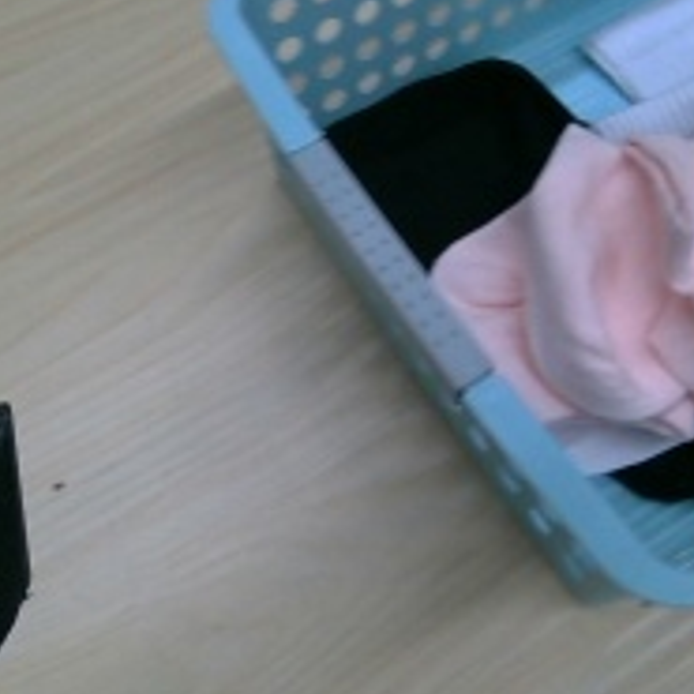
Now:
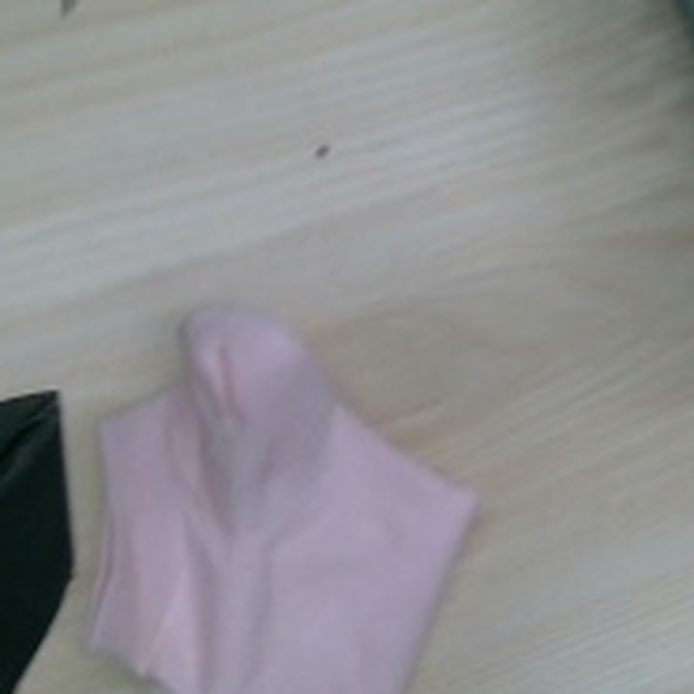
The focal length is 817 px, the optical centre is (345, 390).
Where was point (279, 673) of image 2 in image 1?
out of view
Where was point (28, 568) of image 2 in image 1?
on the gripper
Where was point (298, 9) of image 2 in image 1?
[28, 367]
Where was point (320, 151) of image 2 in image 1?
[57, 487]
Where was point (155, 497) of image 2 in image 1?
out of view
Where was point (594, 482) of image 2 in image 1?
out of view
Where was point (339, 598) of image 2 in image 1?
out of view
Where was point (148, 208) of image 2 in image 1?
out of view
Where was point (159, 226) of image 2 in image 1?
out of view
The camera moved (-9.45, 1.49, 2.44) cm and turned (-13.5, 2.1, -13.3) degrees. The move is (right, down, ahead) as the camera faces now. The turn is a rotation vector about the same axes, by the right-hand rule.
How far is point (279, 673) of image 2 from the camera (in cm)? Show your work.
In image 1: out of view, so can't triangulate
Estimated depth ≈ 21.4 cm
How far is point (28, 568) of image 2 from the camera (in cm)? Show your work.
In image 1: it moves with the camera, so can't triangulate
Estimated depth ≈ 8.1 cm
